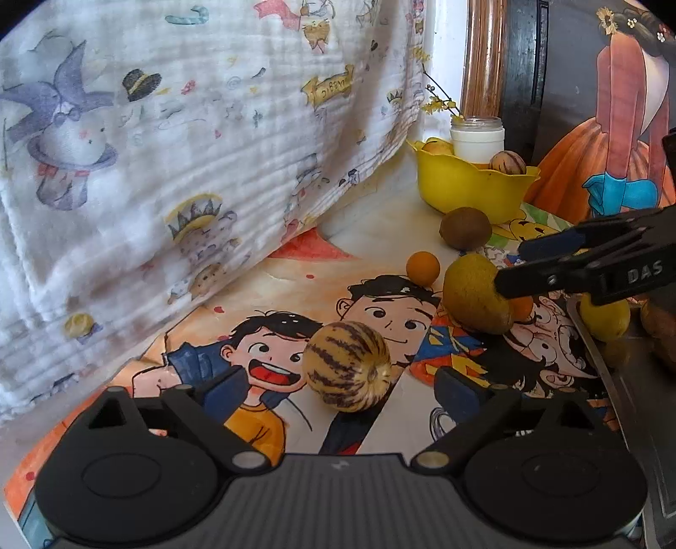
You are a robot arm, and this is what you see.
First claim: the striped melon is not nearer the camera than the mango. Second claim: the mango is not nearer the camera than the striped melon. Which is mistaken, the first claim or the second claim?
The first claim
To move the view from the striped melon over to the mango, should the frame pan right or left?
Right
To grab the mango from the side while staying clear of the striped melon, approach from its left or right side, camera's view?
Right
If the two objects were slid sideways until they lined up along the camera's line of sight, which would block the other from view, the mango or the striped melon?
The striped melon
